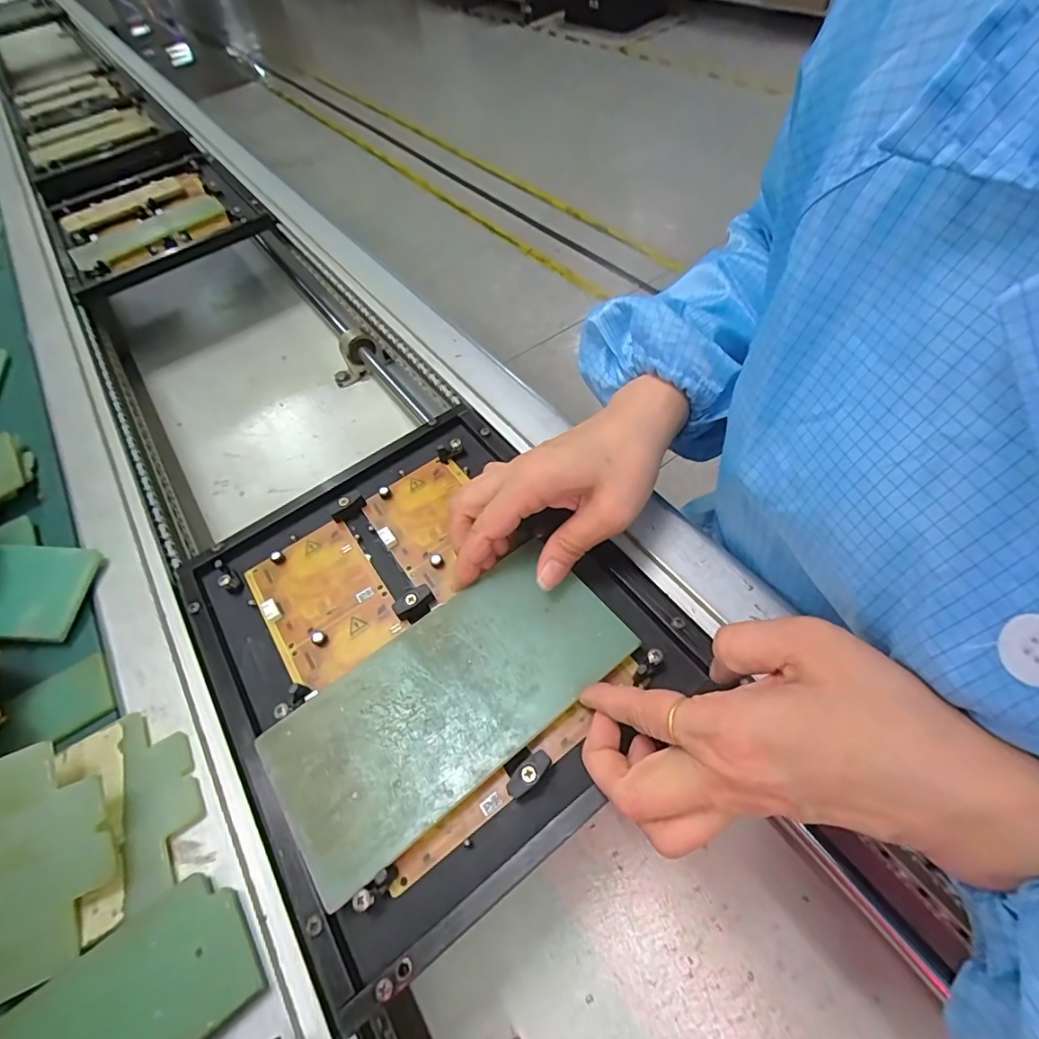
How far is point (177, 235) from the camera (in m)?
0.62
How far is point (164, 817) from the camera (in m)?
0.25
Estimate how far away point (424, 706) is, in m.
0.27
